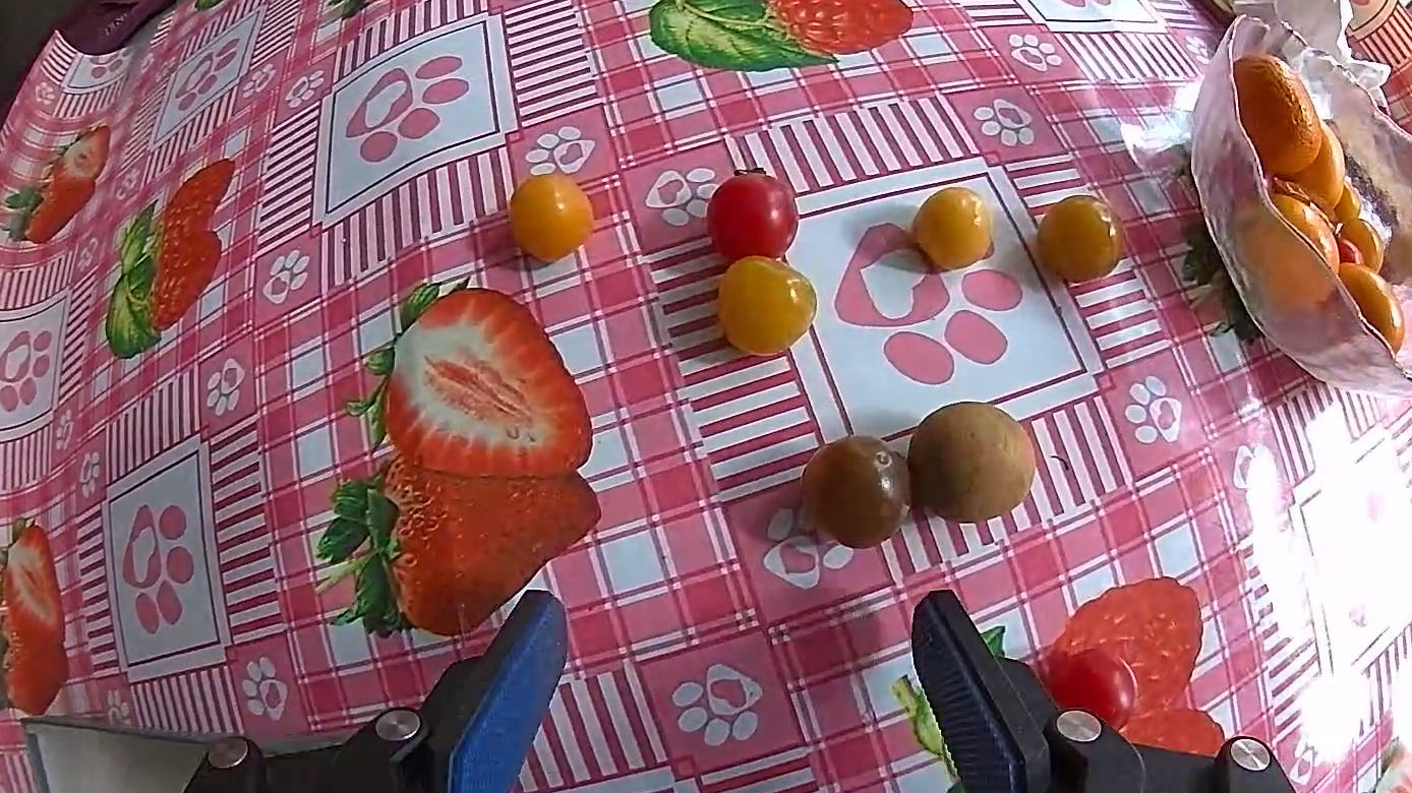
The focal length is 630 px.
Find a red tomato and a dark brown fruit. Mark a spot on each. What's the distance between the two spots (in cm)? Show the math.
Red tomato: at (751, 216), depth ≈ 13.6 cm
Dark brown fruit: at (856, 492), depth ≈ 12.0 cm
Gap across the image ≈ 6.4 cm
Depth gap = 13.6 - 12.0 = 1.6 cm
Straight-line distance = sqrt(gap across the image^2 + depth gap^2) = sqrt(6.4^2 + 1.6^2) = 6.6 cm
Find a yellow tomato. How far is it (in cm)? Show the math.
Position in the image: (766, 304)
Opposite edges: (716, 302), (816, 312)
Span in the image = sqrt((816 - 716)^2 + (312 - 302)^2) = 100 px
Actual span ≈ 2.2 cm
Depth = focal length * actual span / span in the image = 630 * 2.2 / 100 = 13.9 cm
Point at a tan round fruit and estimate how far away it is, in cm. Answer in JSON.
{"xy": [973, 462], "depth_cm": 11.6}
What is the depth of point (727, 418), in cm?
14.3
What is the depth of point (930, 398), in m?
0.143
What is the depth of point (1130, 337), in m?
0.144
